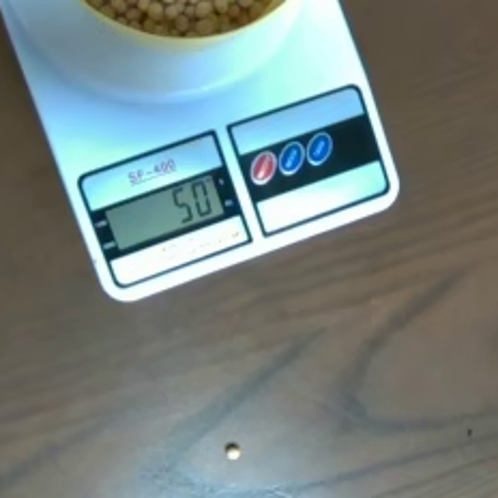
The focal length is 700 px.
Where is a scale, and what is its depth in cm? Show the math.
Pixel: (222, 153)
Edge pixels: (37, 111), (337, 1)
Span in pixels = √((337 - 37)² + (111 - 1)²) = 320 px
Real span ≈ 15.2 cm
Distance = focal length · real span / span in pixels = 700 · 15.2 / 320 = 33.2 cm
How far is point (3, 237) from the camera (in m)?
0.335
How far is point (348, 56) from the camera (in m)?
0.336
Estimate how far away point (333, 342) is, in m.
0.352
